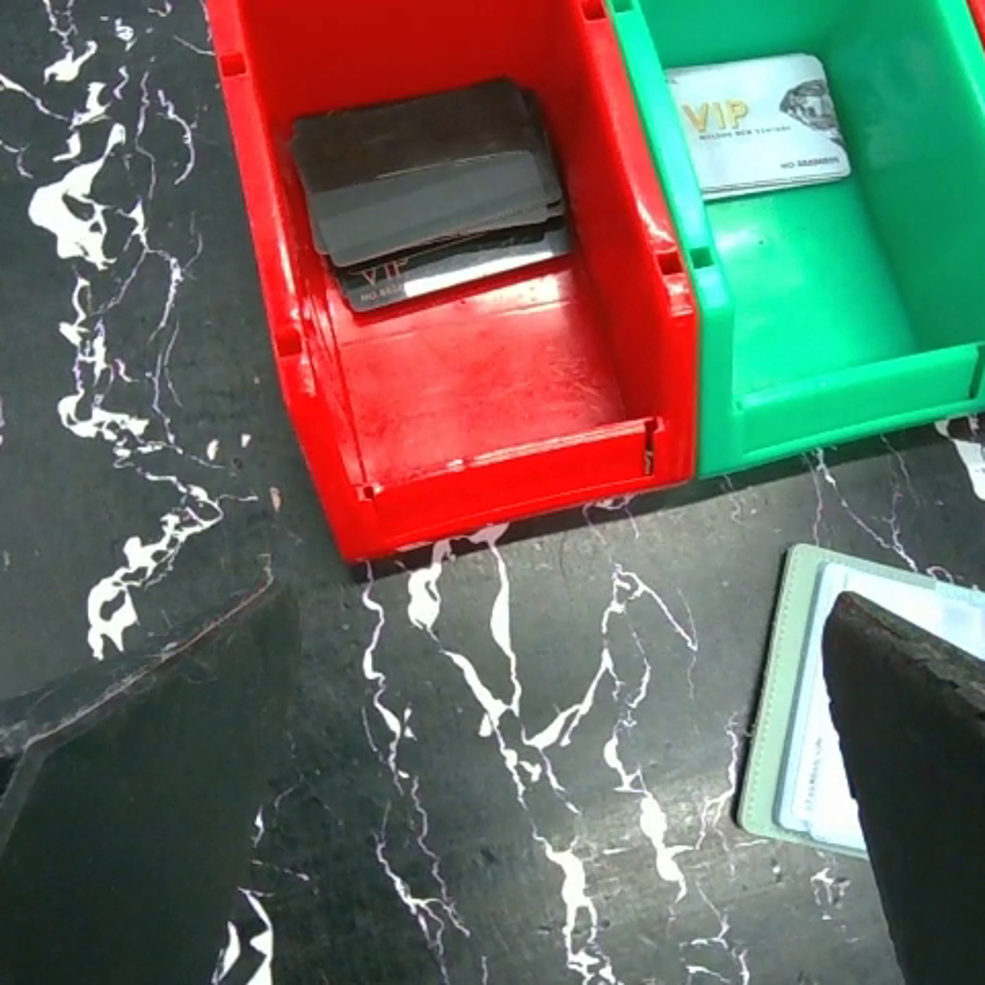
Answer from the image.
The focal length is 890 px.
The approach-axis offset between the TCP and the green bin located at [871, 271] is 21.4 centimetres.
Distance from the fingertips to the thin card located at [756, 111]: 28.1 centimetres.
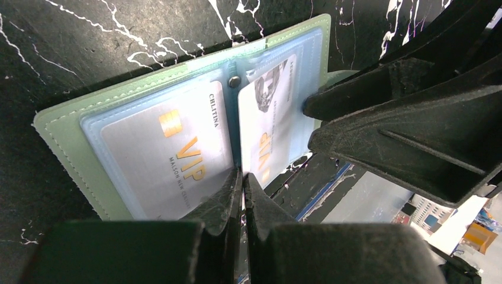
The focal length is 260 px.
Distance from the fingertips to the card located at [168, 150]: 4.9 centimetres.
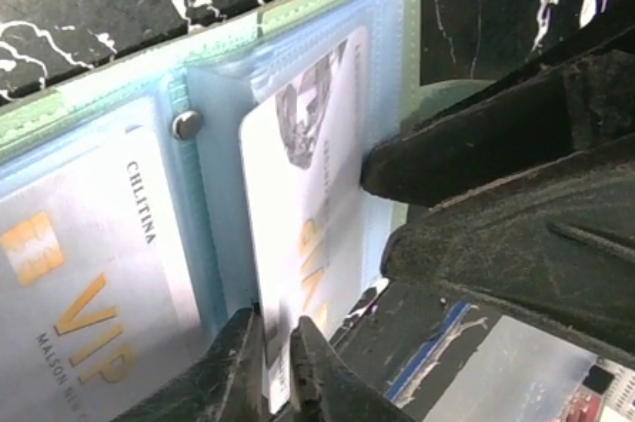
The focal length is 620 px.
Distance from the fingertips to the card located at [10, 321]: 6.3 centimetres.
